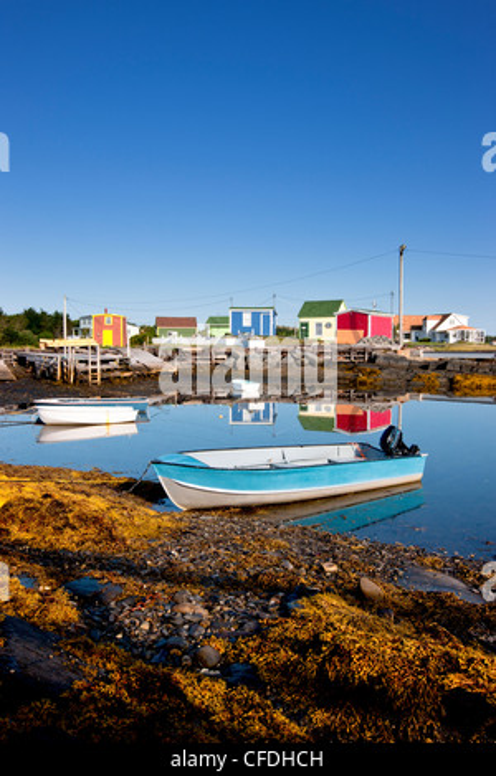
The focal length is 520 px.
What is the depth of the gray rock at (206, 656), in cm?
582.6
